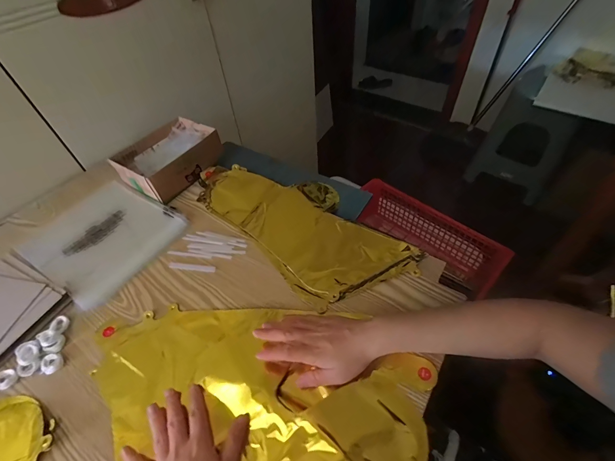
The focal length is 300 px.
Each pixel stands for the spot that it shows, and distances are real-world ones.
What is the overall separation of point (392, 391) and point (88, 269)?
0.507m

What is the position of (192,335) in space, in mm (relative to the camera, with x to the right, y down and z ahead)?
(-162, 149, 428)

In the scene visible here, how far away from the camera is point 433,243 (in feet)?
3.223

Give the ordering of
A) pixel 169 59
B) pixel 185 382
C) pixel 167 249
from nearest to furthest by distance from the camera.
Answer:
pixel 185 382, pixel 167 249, pixel 169 59

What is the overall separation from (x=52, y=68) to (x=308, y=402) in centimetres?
73.5

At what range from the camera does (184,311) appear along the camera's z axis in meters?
0.454

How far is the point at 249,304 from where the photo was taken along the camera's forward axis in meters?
0.454

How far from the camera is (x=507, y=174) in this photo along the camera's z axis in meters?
1.657

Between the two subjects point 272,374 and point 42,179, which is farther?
point 42,179

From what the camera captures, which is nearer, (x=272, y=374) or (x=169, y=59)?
(x=272, y=374)

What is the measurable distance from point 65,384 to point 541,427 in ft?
2.768

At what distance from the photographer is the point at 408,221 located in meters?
1.022

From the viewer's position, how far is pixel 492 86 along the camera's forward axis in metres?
1.749

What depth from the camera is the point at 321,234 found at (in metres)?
0.525

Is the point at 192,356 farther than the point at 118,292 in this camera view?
No

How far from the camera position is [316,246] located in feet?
1.680

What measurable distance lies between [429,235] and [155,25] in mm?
900

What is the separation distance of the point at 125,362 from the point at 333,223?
0.372 meters

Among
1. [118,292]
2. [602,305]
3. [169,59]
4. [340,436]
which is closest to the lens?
[340,436]

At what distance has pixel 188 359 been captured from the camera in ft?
1.335

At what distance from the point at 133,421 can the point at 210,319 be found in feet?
0.470

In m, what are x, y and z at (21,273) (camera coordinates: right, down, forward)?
(-0.471, 0.070, 0.498)

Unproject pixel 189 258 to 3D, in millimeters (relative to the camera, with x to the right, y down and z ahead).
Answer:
(-201, 47, 516)
